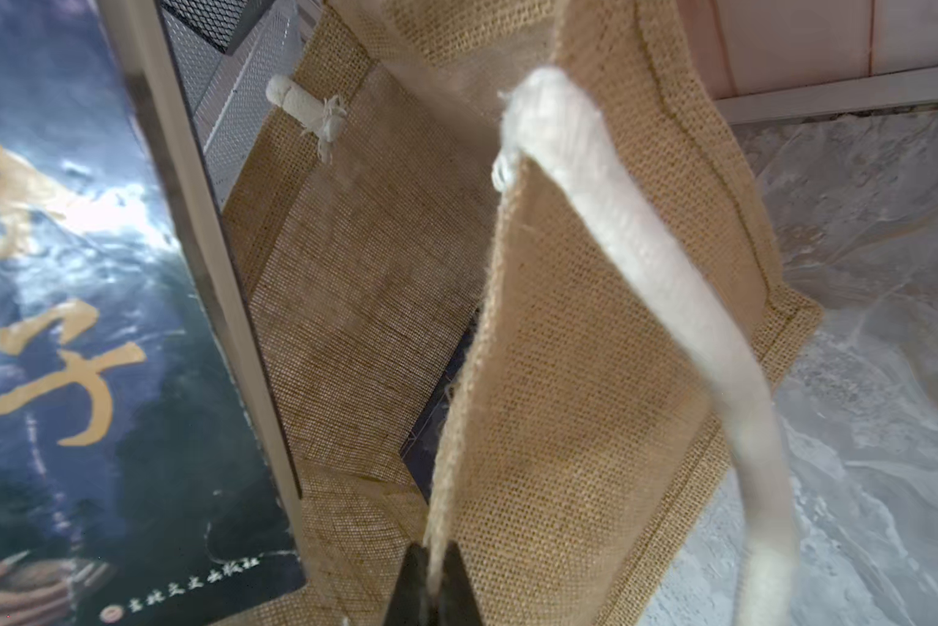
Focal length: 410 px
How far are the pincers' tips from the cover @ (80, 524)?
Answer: about 8.5cm
